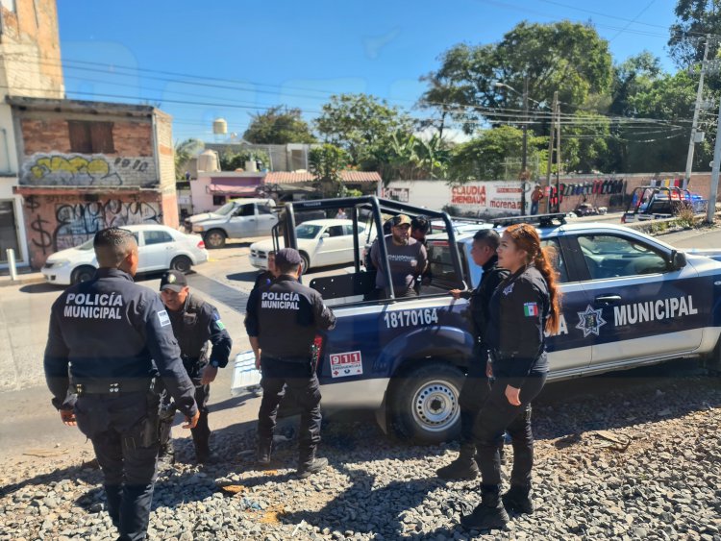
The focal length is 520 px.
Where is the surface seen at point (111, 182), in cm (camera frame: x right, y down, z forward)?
(-869, -308, 1798)

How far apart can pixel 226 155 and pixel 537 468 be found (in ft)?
142

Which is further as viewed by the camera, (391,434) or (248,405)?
(248,405)

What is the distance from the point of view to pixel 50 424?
16.7ft

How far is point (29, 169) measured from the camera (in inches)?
661

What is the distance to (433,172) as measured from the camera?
38625 mm

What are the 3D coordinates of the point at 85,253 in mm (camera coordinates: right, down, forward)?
(-7146, -449, 13391)

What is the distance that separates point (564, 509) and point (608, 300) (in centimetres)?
199

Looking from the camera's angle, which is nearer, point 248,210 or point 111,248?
point 111,248

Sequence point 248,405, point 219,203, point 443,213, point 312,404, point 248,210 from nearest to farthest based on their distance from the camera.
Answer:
point 312,404 → point 443,213 → point 248,405 → point 248,210 → point 219,203

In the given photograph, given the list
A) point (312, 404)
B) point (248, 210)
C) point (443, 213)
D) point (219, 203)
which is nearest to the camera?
point (312, 404)

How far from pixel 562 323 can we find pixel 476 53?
4942 centimetres

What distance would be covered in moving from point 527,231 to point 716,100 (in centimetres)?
5019

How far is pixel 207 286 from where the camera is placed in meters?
13.0

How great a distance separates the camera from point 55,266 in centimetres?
1303

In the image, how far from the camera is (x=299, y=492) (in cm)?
342

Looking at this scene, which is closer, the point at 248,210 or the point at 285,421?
the point at 285,421

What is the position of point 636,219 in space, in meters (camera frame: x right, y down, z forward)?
(11.97, -2.21, 22.36)

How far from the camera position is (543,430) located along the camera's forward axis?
4.33 meters

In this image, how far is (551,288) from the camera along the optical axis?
3016 millimetres

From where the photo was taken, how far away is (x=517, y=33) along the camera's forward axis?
46.2 meters

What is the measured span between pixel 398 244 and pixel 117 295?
288 centimetres

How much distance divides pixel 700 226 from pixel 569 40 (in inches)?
1246
